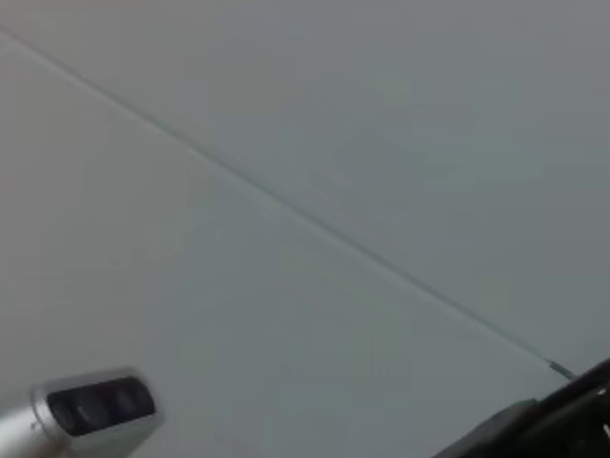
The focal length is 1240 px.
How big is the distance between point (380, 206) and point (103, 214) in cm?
14.1

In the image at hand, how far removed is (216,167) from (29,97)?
3.46 inches

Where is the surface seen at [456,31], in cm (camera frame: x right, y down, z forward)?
(5.7, -7.4, 46.9)

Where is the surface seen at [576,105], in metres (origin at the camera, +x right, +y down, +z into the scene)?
(0.103, -0.047, 0.470)

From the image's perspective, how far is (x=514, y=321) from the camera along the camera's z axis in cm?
55.5

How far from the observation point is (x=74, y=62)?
548 millimetres

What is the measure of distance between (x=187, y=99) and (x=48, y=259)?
14.0 centimetres

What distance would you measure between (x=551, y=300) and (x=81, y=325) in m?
0.25

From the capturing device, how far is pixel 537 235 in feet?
1.70

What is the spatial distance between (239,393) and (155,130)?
15.9 cm

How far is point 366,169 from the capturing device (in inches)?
20.75

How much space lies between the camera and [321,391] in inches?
24.57

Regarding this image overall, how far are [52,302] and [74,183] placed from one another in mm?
84

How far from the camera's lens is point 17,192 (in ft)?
2.00

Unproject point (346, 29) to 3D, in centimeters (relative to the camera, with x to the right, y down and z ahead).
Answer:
(1.6, -7.7, 48.7)

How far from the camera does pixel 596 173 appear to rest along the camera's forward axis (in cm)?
48.7

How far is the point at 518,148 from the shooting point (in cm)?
49.3

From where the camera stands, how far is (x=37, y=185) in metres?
0.60
